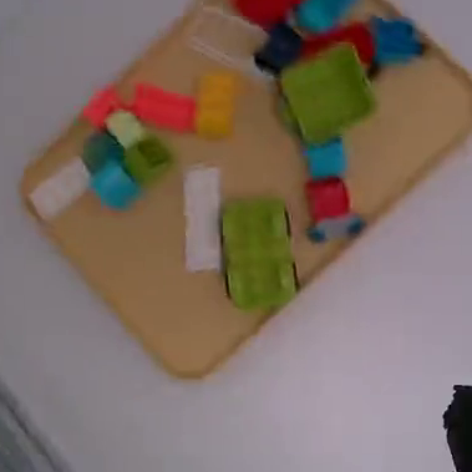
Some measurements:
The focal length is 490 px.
Is the pink-red brick near 163,107 less or more of a hazard to an arm working on the right side of the view than to one on the left? less
Starting a slow upward pan at the bottom of the picture, which would a viewer see before the other: the pink-red brick near 163,107 or the white brick near 203,219? the white brick
